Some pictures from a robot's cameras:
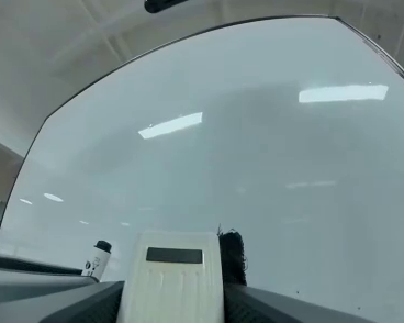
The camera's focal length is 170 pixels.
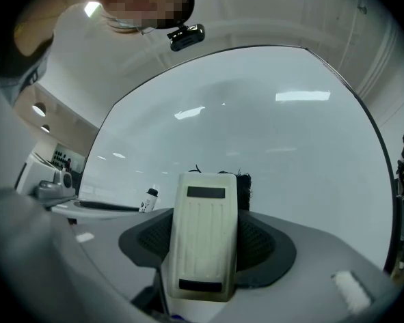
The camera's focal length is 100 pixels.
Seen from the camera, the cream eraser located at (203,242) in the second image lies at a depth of 2.8 inches.
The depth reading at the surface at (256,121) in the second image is 5.8 inches.
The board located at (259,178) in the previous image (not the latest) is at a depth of 6.5 inches.
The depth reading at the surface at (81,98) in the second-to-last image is 21.6 inches.
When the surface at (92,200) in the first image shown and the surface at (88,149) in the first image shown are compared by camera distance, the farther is the surface at (88,149) in the first image shown.
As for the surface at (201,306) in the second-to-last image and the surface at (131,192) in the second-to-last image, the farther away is the surface at (131,192) in the second-to-last image.
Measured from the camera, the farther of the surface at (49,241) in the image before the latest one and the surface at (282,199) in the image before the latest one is the surface at (49,241) in the image before the latest one.
